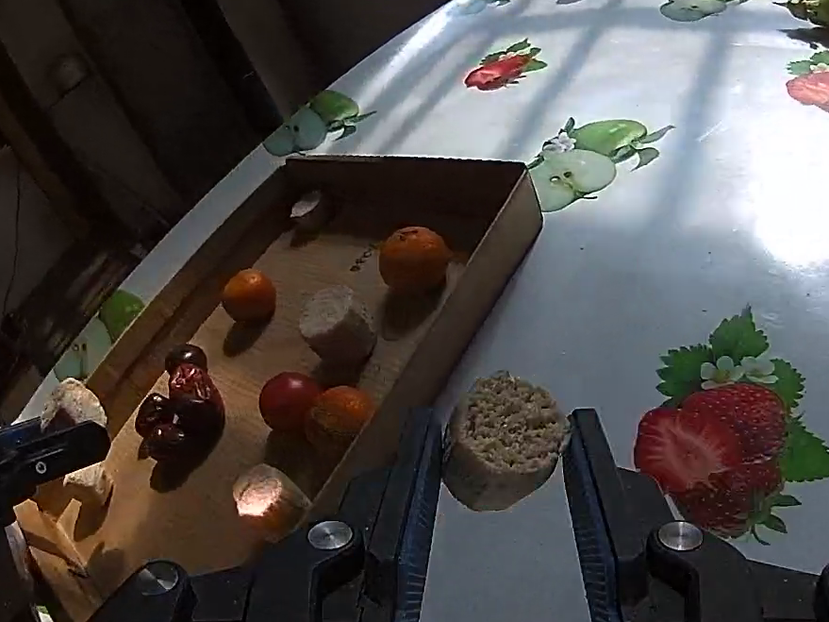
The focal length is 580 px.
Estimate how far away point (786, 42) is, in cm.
36.9
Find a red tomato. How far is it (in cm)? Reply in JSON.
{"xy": [287, 395], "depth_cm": 23.7}
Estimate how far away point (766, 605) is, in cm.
6.5
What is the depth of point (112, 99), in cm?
161.6
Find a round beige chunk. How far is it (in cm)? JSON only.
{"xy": [506, 432], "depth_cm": 11.0}
